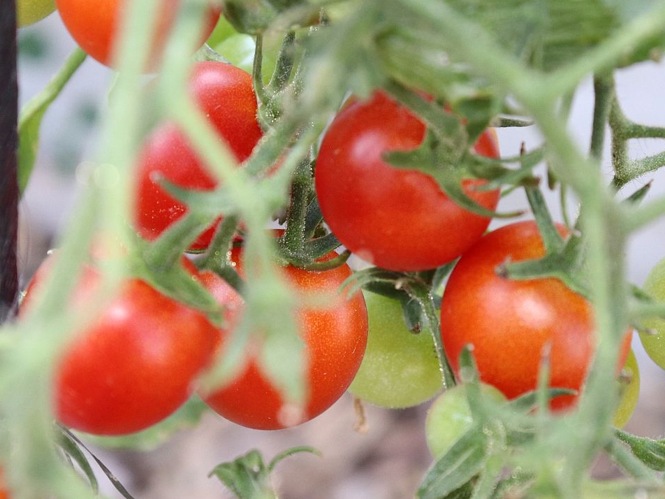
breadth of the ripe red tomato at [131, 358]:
2.7 centimetres
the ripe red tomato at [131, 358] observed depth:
21.9 centimetres
